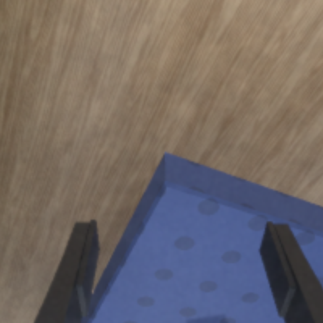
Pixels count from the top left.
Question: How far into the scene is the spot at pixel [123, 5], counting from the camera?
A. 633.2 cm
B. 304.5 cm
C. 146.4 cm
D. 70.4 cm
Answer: D. 70.4 cm

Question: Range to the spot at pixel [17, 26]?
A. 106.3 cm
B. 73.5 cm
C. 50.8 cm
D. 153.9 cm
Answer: B. 73.5 cm

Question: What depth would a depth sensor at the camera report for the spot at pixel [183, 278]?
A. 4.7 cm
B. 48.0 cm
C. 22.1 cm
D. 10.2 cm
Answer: C. 22.1 cm

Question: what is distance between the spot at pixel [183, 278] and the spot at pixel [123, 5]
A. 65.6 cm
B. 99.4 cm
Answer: A. 65.6 cm

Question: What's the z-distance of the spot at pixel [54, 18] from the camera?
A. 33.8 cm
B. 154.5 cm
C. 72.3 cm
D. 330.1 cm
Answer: C. 72.3 cm

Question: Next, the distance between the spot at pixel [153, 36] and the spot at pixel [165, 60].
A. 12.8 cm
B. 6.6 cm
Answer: B. 6.6 cm

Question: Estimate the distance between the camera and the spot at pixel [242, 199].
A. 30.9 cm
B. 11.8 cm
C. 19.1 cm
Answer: C. 19.1 cm

